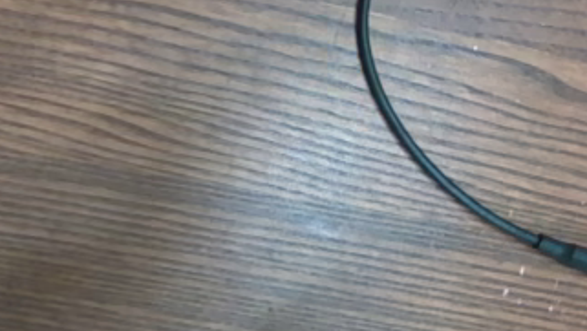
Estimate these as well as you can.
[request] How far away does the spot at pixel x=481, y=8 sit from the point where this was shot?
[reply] 236mm
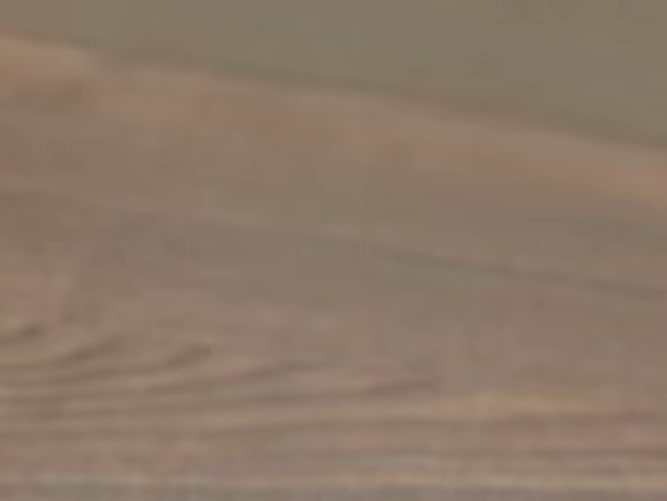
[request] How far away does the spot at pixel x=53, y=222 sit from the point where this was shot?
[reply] 451mm
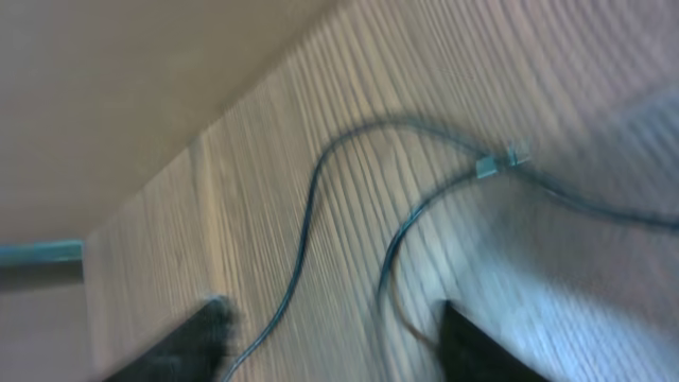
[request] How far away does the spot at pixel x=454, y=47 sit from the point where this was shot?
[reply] 200mm
